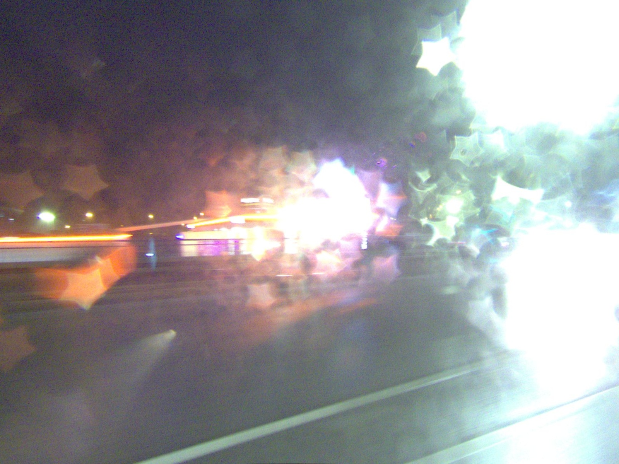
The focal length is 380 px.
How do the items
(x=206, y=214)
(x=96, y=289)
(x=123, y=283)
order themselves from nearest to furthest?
1. (x=96, y=289)
2. (x=123, y=283)
3. (x=206, y=214)

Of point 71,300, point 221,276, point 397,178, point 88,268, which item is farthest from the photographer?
point 397,178

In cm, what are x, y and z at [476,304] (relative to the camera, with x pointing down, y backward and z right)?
(147, -809, 349)

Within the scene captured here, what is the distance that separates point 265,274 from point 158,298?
4251 millimetres

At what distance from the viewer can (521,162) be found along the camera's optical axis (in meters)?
23.0

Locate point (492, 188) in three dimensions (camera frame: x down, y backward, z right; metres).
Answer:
(-2.49, -23.07, 10.82)

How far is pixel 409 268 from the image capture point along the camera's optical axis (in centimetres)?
1308

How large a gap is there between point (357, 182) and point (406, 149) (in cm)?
266

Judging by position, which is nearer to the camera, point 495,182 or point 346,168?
point 346,168

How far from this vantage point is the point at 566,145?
2098 centimetres

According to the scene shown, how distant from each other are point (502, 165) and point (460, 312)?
17.6 meters

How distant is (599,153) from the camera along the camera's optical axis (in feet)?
65.6

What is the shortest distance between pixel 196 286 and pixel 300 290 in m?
2.41

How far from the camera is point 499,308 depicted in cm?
781

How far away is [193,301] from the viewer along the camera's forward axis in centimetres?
764

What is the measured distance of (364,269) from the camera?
12.7 metres

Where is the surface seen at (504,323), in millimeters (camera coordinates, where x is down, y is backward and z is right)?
(1507, -6673, 3344)

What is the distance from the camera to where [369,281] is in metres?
10.8

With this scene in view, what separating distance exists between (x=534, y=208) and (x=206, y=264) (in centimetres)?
5928

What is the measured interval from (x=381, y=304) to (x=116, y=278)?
23.9 feet

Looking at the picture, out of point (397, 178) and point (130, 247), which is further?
point (397, 178)

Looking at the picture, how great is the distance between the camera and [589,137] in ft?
66.0

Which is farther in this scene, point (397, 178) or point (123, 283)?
point (397, 178)
